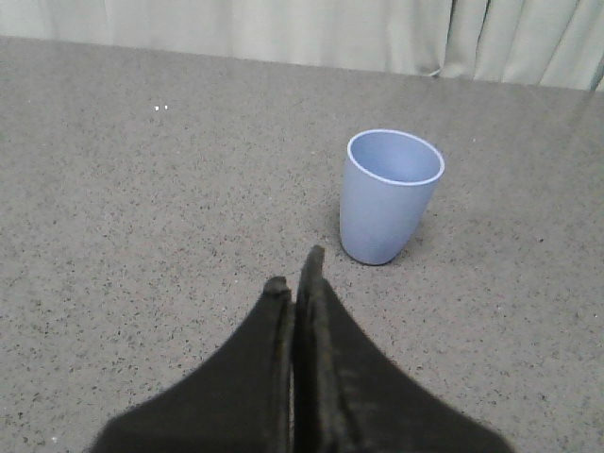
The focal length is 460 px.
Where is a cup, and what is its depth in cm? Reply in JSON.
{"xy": [393, 169], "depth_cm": 42.0}
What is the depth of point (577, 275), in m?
0.440
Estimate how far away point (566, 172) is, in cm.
58.2
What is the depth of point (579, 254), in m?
0.463
